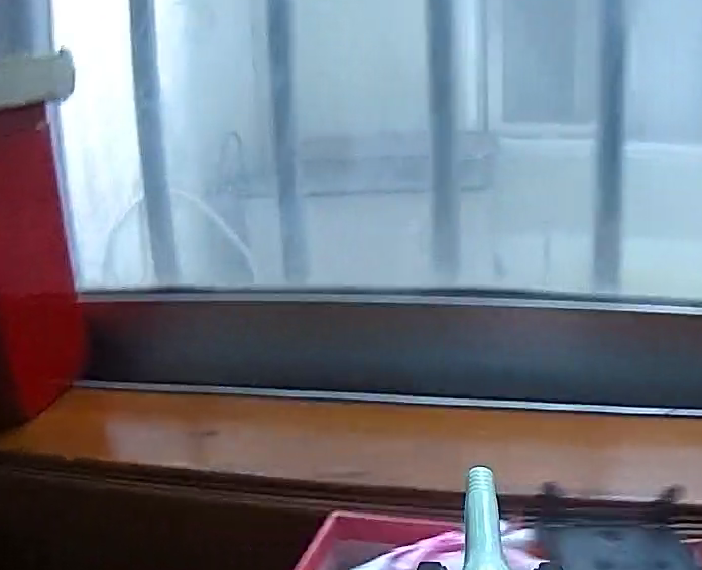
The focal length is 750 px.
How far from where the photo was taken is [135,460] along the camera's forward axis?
15.50 inches

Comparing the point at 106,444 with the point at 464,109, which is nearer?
the point at 106,444

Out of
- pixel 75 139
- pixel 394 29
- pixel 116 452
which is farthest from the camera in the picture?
pixel 75 139

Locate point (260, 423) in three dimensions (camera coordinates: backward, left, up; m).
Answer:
(-0.426, 0.053, -0.078)

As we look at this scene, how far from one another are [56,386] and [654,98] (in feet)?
1.477

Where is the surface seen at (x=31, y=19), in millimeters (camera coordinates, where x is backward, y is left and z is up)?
(-595, 287, 237)

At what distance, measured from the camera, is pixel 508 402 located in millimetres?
417

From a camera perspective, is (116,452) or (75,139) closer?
(116,452)

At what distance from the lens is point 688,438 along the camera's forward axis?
0.361 m

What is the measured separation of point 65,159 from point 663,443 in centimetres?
53.5

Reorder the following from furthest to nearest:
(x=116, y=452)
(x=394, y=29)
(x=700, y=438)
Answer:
(x=394, y=29) > (x=116, y=452) > (x=700, y=438)

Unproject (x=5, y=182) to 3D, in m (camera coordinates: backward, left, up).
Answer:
(-0.437, 0.218, 0.070)

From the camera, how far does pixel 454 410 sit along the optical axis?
42.0 centimetres

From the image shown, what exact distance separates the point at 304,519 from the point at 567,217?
29.5 centimetres

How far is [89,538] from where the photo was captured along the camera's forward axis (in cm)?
39.8

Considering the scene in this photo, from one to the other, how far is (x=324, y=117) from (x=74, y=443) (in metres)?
0.290

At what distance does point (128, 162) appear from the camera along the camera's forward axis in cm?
61.4

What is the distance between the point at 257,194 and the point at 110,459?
258 millimetres

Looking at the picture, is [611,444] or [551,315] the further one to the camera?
[551,315]

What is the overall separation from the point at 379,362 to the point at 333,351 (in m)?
0.031

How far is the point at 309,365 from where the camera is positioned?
0.490m

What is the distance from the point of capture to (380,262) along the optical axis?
1.883ft

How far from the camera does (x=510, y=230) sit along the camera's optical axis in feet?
1.766
